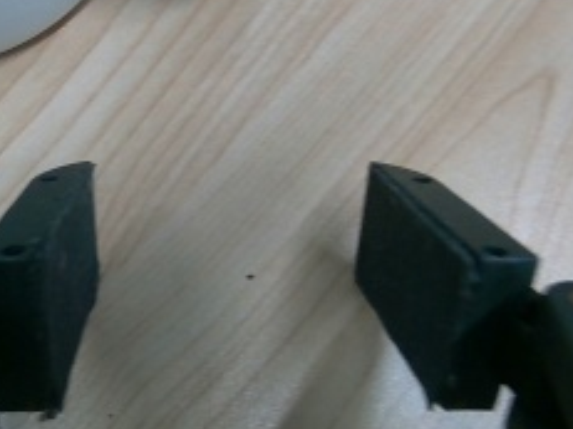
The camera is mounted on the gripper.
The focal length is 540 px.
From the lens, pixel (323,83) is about 0.133m away.
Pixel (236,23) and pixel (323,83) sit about 0.028m from each other.
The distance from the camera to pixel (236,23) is 0.138m.
